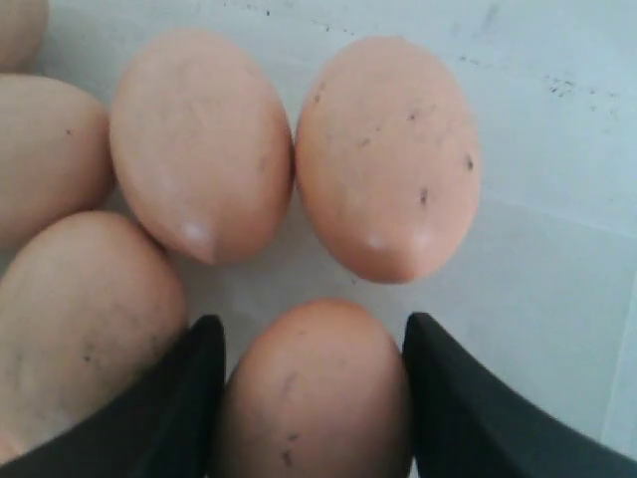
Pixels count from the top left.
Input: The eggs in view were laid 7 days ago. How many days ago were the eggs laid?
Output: 7 days ago
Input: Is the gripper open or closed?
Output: Open, at least partly
Input: Measured from the camera, is the point at [281, 272] farther than the point at [183, 71]? (Y/N)
Output: Y.
Input: How far away does the point at [363, 109] sit from the point where this was shot? Use cm.
Output: About 9.7 cm.
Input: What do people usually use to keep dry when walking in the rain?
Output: An umbrella or raincoat
Input: Depth reading at the single egg located at [314, 418]? Use cm.
Output: About 8.8 cm.
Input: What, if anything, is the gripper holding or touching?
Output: It has a brown egg between its fingers.
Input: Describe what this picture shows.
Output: Several brown eggs, some with dark specks, sit on a pale surface, with two dark gripper fingers around one of them at the bottom.
